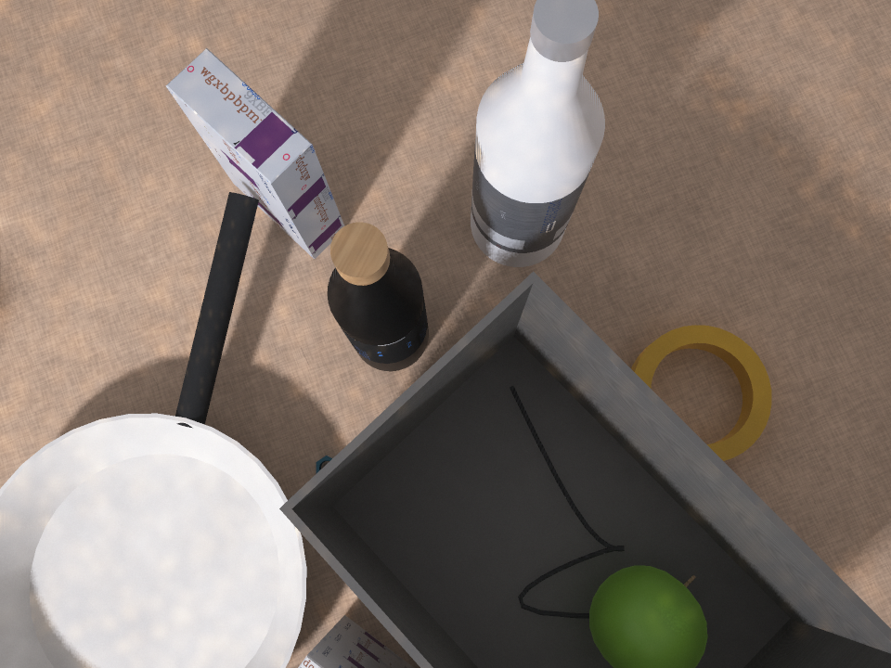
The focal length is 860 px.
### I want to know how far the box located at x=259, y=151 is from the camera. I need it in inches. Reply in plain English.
Close to 20.6 in.

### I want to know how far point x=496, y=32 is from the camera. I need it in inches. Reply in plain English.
Close to 28.4 in.

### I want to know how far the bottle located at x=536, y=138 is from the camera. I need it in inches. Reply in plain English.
Close to 18.6 in.

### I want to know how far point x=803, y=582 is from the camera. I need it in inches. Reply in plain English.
Close to 20.5 in.

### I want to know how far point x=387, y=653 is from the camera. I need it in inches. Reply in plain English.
Close to 24.0 in.

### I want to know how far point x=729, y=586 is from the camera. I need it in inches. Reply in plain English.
Close to 24.9 in.

